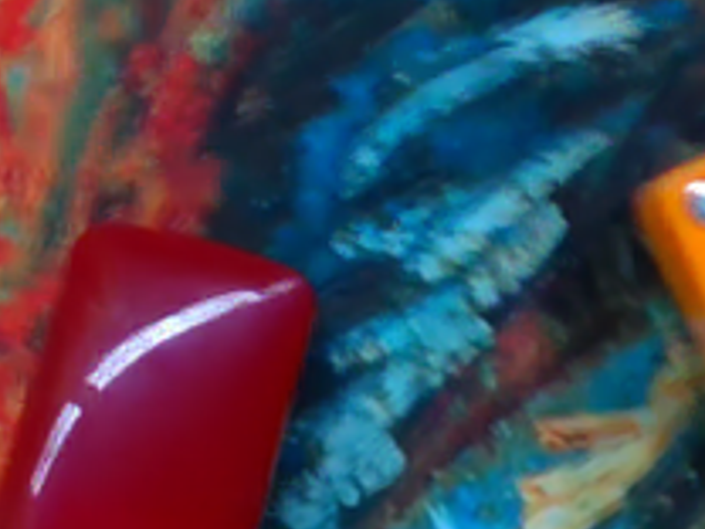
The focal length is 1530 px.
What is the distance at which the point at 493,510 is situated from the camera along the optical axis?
0.301 m

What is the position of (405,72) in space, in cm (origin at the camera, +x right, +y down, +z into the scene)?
(1.0, -3.7, 30.1)

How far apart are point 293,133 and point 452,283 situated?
1.70 inches

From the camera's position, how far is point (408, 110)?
0.987 ft

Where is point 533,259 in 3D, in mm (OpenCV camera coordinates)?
(35, -1, 299)

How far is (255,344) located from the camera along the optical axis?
0.276 m

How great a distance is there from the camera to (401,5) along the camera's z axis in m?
0.301

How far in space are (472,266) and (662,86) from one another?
1.96 inches

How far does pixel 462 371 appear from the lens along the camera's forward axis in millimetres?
301

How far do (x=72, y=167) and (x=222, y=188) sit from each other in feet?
0.101

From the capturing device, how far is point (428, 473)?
0.302 meters

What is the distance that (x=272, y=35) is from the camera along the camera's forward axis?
0.305 meters

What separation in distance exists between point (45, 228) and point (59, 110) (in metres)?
0.024

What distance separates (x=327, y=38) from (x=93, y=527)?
0.346ft

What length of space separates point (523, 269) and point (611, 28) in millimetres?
49

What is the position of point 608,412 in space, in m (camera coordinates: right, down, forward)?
(0.049, 0.028, 0.299)

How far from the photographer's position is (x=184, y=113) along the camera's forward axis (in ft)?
1.004

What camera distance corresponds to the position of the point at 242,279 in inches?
10.97
